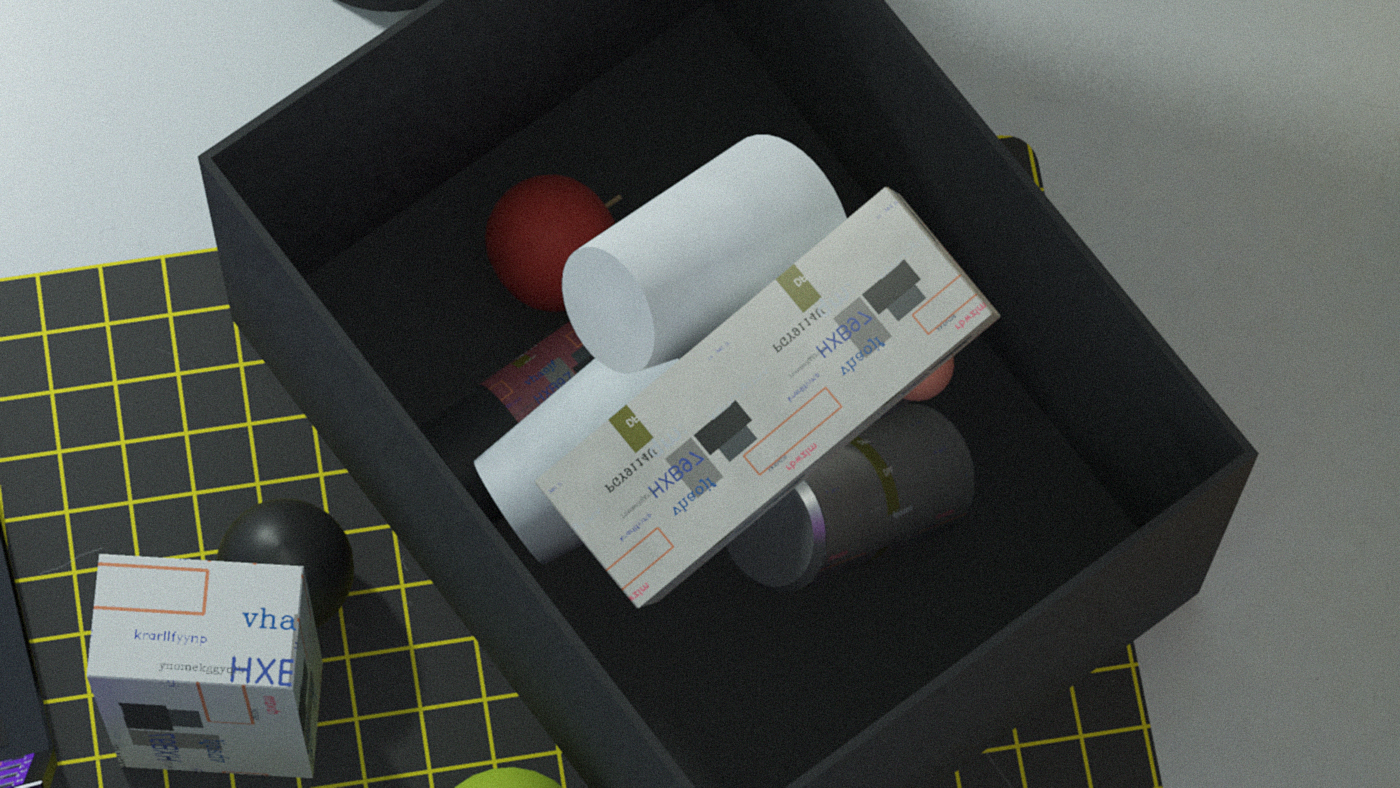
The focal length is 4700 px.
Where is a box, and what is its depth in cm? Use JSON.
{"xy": [767, 398], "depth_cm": 207.7}
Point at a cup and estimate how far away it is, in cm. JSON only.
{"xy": [697, 253], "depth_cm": 209.9}
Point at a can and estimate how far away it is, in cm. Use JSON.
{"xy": [863, 503], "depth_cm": 221.9}
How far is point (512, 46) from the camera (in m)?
2.278
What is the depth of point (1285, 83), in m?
2.406
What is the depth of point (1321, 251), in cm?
237.7
